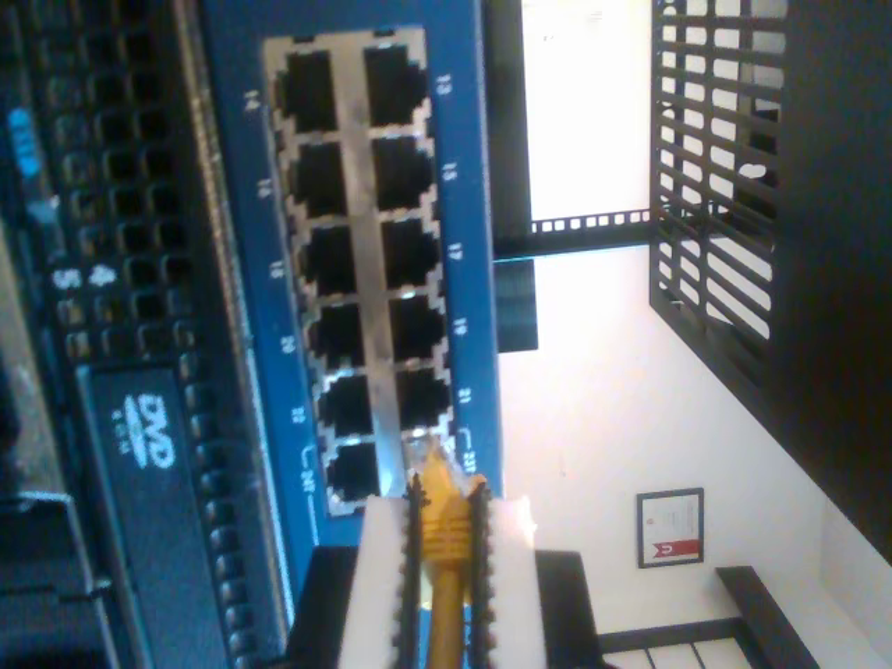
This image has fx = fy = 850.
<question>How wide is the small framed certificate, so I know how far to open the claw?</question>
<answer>Around 0.29 metres, I'd say.</answer>
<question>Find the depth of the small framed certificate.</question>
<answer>Around 3.79 metres.</answer>
